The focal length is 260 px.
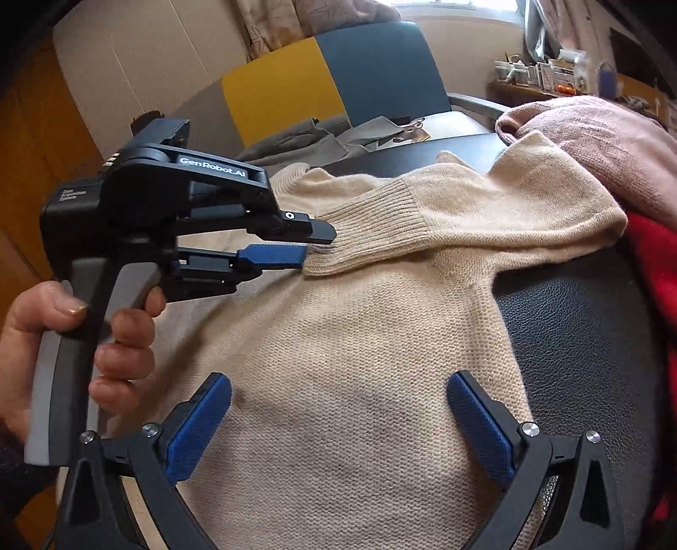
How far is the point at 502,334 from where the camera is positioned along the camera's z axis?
10.4cm

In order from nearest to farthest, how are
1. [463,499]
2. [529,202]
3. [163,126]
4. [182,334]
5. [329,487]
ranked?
[463,499], [329,487], [163,126], [529,202], [182,334]

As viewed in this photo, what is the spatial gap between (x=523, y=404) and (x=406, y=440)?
0.172ft

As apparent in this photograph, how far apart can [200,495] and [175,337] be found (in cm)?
13.4

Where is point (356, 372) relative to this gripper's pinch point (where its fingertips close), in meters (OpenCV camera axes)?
(0.008, -0.001, -0.009)

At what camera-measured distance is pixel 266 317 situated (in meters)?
0.166

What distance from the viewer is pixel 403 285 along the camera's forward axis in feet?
0.482

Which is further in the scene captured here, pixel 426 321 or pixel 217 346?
pixel 217 346

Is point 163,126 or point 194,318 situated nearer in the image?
point 163,126

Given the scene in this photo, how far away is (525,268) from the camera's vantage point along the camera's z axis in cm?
13.3

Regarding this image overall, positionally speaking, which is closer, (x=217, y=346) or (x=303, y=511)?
(x=303, y=511)

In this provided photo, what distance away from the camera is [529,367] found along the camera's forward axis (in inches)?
3.89

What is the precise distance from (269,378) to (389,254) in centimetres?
10.4

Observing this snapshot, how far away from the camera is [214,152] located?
784mm

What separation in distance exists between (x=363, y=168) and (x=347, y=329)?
27.3cm

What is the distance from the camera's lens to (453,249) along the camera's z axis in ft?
0.486

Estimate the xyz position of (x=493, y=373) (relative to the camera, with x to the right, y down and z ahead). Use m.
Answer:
(0.067, 0.033, 0.094)

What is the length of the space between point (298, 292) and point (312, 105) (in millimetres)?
815

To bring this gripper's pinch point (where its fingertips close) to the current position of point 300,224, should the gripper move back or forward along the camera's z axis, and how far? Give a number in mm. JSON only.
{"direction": "forward", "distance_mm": 24}

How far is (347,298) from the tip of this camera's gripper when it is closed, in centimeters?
4.4

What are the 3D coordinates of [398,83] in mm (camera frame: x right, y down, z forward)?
(204, -712, 635)

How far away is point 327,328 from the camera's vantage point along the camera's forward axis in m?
0.143

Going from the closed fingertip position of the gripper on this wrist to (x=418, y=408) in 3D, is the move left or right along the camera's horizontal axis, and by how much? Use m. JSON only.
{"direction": "right", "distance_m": 0.033}

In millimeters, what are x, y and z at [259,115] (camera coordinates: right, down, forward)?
(-268, -623, 706)

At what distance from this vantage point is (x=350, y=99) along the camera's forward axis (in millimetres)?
674

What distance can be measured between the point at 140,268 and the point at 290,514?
5.35 inches

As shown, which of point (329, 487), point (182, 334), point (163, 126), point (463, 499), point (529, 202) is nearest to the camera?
point (463, 499)
